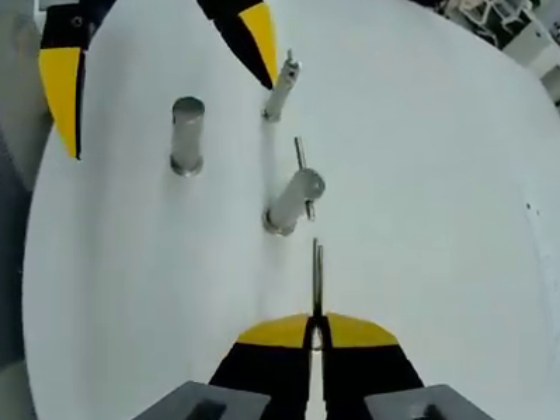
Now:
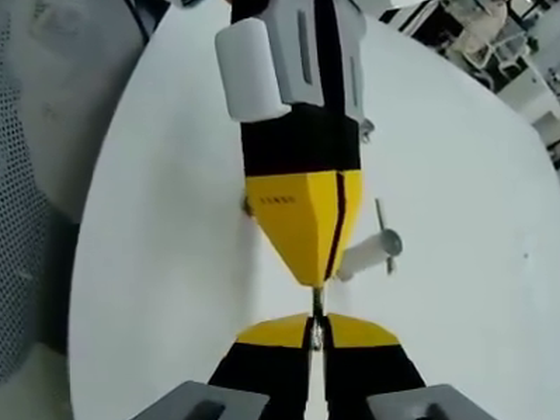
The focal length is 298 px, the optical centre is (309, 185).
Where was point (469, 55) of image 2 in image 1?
[467, 11]
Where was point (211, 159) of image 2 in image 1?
[147, 128]
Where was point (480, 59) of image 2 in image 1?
[479, 15]
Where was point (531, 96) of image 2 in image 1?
[536, 50]
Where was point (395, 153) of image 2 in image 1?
[356, 103]
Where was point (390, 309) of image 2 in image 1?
[346, 272]
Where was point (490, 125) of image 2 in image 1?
[482, 73]
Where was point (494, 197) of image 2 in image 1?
[486, 146]
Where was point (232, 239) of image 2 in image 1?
[163, 202]
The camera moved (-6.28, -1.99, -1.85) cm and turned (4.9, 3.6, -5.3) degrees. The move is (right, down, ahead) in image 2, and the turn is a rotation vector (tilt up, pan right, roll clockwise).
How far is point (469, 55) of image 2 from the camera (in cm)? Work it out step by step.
In image 1: (467, 11)
Lens distortion: too large to triangulate
Depth by eye ~ 197.9 cm
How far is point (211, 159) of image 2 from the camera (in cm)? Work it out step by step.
In image 1: (147, 128)
Lens distortion: too large to triangulate
Depth by eye ~ 22.6 cm
